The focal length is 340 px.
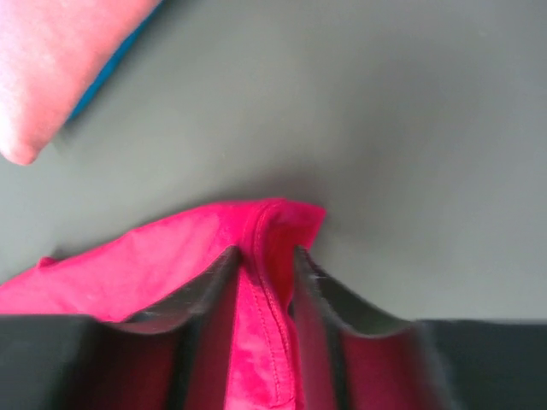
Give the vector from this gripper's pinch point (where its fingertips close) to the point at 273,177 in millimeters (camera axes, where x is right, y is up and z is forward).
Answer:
(4, 35, 14)

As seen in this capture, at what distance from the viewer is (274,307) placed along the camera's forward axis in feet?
0.455

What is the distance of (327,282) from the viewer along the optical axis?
10.2cm

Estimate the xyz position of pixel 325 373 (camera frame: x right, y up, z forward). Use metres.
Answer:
(0.010, -0.031, 0.062)

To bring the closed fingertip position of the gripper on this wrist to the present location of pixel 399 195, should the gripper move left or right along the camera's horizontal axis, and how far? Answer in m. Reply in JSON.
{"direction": "right", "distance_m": 0.056}

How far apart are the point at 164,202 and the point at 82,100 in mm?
81

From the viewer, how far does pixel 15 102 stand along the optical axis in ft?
0.581

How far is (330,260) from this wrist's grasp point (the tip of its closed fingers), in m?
0.032

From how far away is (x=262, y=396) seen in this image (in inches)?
6.06

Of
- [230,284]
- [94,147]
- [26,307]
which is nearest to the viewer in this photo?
[230,284]

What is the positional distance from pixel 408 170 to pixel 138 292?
17.2 cm

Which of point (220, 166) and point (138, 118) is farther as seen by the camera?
point (138, 118)

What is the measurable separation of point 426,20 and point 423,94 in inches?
1.01

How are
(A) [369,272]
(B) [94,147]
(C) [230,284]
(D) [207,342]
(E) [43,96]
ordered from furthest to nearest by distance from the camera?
1. (B) [94,147]
2. (E) [43,96]
3. (A) [369,272]
4. (C) [230,284]
5. (D) [207,342]

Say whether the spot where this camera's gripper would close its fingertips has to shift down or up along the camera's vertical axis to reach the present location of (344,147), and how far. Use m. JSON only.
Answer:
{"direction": "up", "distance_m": 0.046}

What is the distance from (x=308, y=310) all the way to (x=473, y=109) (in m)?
0.094

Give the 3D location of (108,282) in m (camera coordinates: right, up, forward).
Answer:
(-0.109, -0.049, 0.220)

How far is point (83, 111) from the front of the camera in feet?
0.714

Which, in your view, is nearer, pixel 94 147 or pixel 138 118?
pixel 138 118

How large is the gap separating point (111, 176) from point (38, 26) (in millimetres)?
93

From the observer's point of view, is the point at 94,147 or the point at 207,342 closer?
the point at 207,342

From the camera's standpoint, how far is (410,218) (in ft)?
0.450

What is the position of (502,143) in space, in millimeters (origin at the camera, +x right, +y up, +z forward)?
(81, 23, 117)

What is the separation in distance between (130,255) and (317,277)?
0.141 m

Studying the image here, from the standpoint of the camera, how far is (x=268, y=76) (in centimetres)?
15.3

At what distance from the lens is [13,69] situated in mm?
166

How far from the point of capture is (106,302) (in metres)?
0.226
